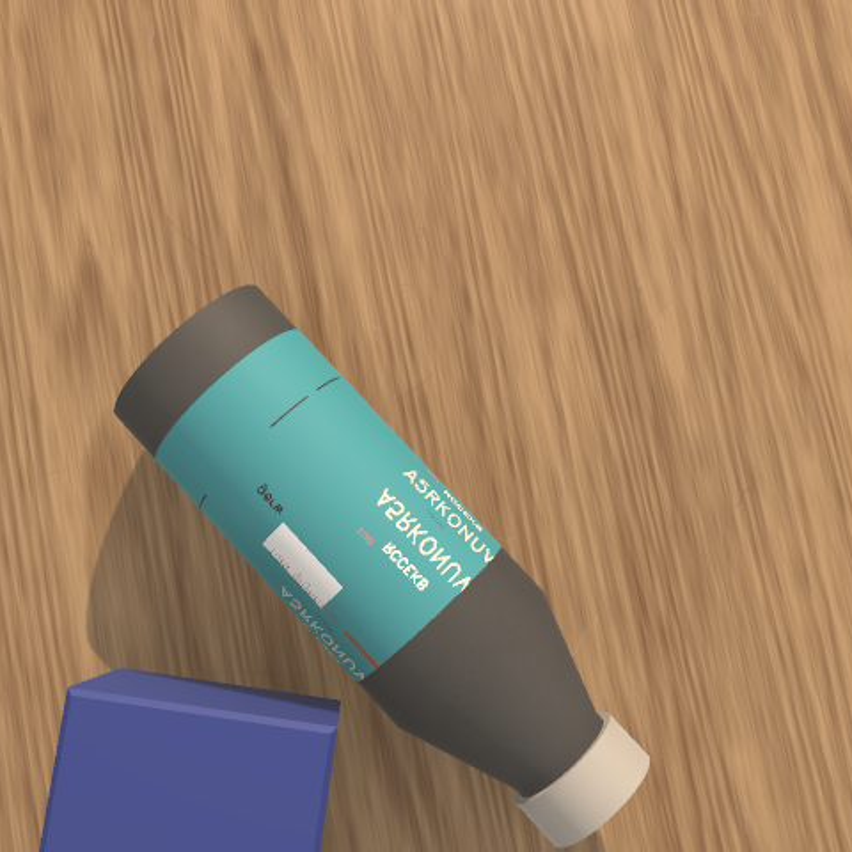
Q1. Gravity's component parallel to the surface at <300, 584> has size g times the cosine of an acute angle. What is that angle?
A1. 41°

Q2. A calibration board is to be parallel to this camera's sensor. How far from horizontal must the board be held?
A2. 9°

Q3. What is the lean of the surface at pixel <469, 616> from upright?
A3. 77°

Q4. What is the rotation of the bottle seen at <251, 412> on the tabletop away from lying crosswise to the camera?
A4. 47°

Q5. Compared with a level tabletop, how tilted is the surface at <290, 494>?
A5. 13°

